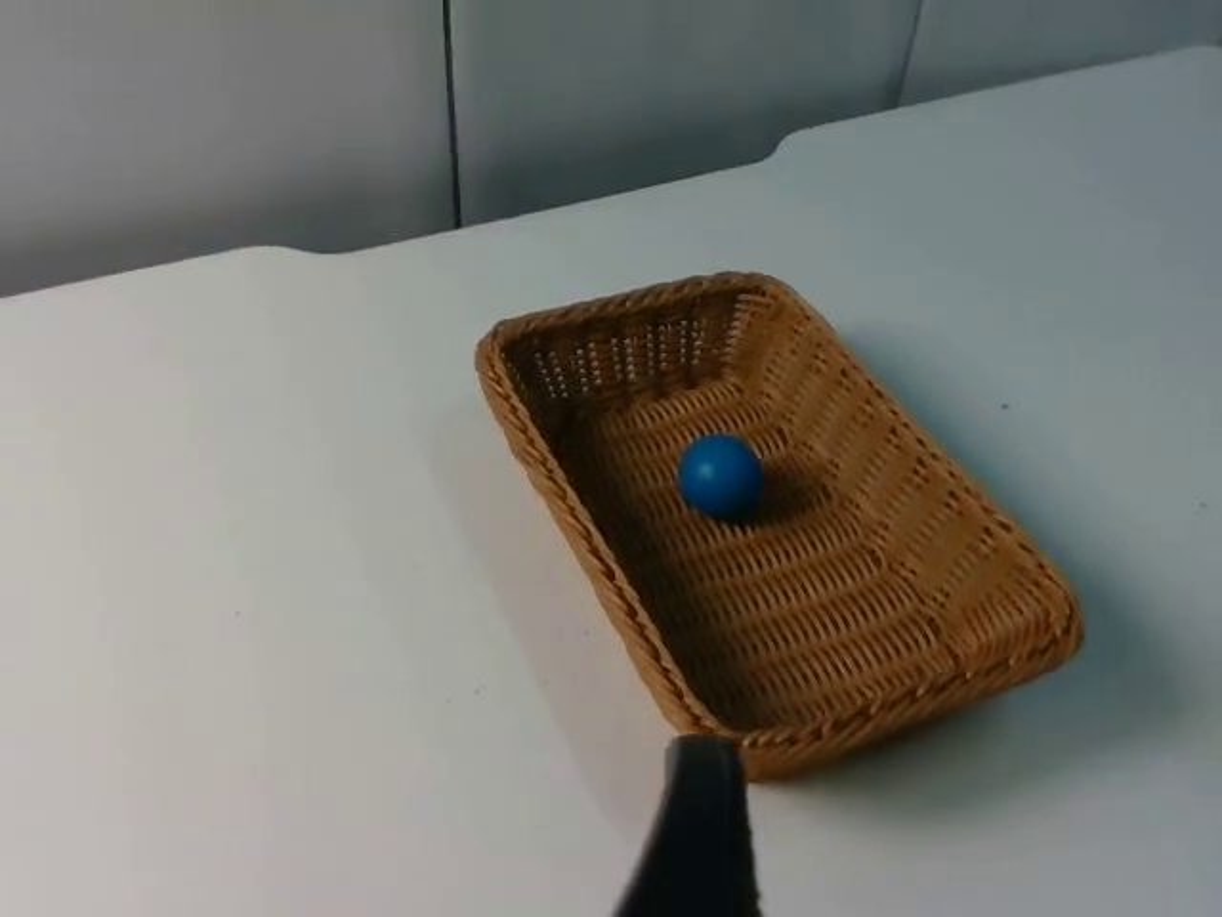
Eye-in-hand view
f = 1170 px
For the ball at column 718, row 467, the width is 4.3 cm.
